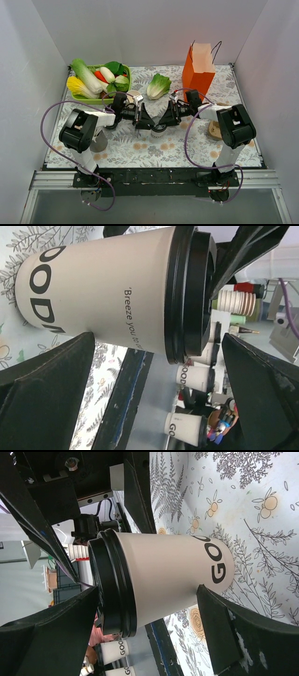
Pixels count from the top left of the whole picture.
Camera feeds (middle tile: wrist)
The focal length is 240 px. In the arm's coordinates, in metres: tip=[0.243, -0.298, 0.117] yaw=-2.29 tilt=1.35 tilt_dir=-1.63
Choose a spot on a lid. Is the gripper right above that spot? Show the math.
Lid: at (189, 282)
Going straight down, the gripper lands at: (32, 324)
Gap right in the image ≈ -0.022 m (as if seen from straight overhead; perspective puts the point's pixel right of the landing spot)
Gap up in the image ≈ 0.038 m
Image right, in the arm's axes = (cos(yaw), sin(yaw)) = (cos(-2.29), sin(-2.29)) = (-0.659, -0.752)
Image up, in the arm's axes = (-sin(yaw), cos(yaw)) = (0.752, -0.659)
Move = gap right × image right + gap up × image up = -0.022 × (-0.659, -0.752) + 0.038 × (0.752, -0.659) = (0.043, -0.008) m
Goal = tip + move = (0.243, -0.298) + (0.043, -0.008) = (0.286, -0.306) m
Length of the move = √(0.043² + (-0.008)²) = 0.044 m
Lined up (within 0.02 m)? 0.044 ≥ 0.02, so no
